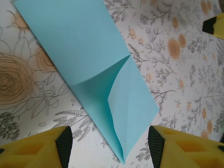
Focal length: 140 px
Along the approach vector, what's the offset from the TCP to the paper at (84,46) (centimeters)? ~8.8 cm
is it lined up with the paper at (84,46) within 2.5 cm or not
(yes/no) no
